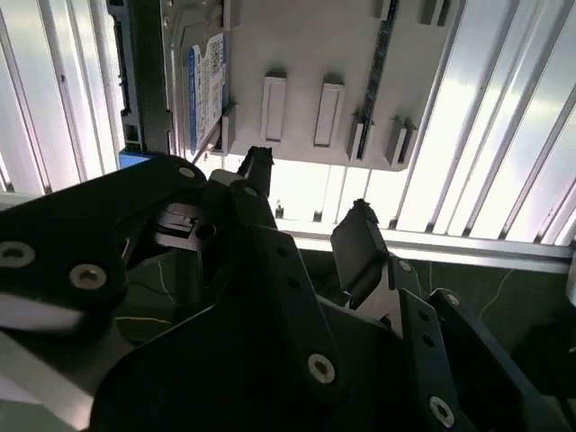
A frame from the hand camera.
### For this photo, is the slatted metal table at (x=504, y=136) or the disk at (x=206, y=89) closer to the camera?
disk

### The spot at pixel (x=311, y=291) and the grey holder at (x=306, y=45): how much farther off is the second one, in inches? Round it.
8

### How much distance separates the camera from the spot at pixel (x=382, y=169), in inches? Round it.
13

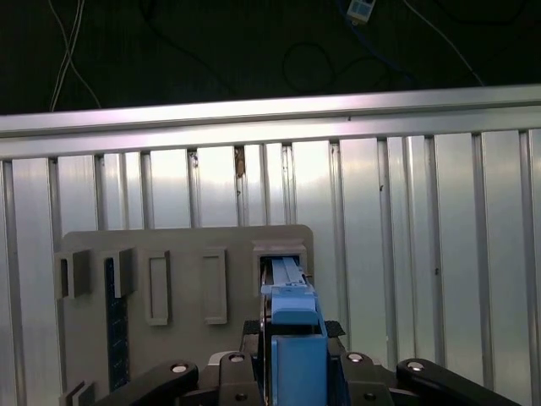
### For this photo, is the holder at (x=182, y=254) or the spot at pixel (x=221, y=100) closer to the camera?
holder at (x=182, y=254)

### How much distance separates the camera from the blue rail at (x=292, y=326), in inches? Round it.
5

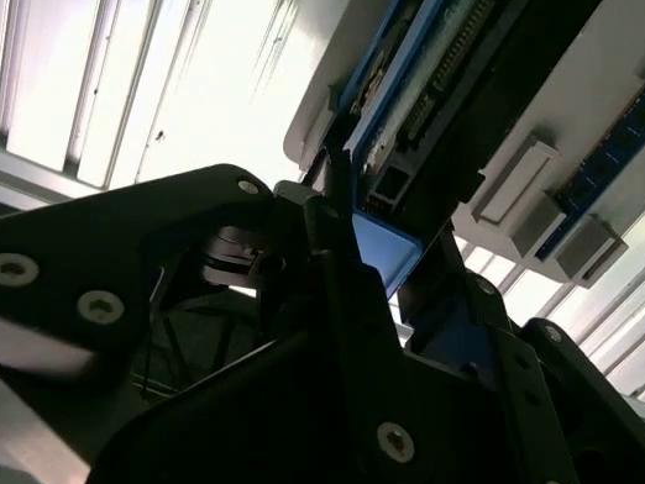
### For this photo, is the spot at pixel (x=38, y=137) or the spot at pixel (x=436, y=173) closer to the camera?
spot at pixel (x=436, y=173)

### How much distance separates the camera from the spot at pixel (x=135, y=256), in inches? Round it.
3

